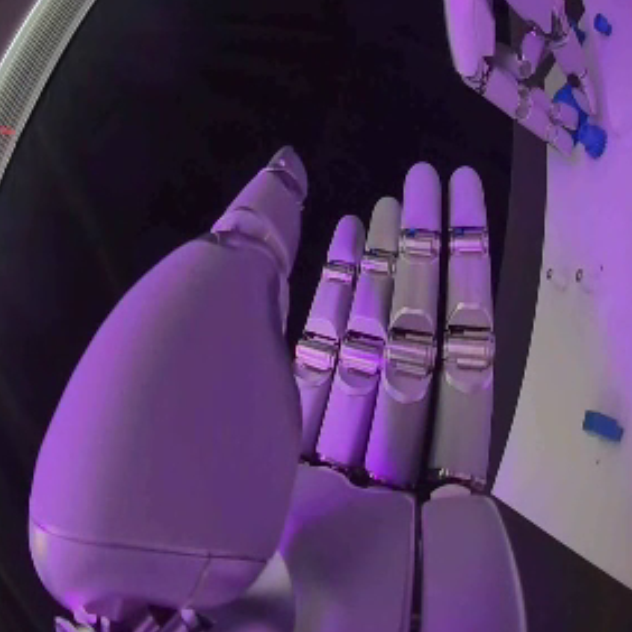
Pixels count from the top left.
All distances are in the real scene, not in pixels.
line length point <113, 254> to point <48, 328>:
10.2 inches
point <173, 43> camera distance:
26.6 inches
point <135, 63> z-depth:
26.8 inches
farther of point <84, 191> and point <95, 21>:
Point <95, 21>
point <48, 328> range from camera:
23.1 inches
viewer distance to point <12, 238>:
25.1 inches
